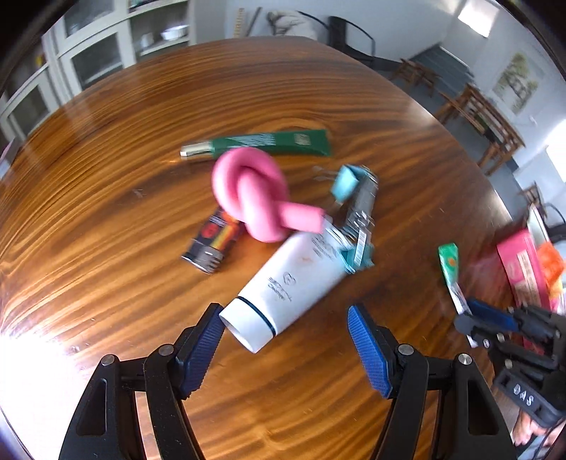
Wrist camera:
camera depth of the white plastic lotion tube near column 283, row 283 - 11 centimetres
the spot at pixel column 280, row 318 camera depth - 10 centimetres
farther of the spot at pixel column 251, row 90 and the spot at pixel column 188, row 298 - The spot at pixel column 251, row 90
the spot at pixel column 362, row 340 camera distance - 9 centimetres
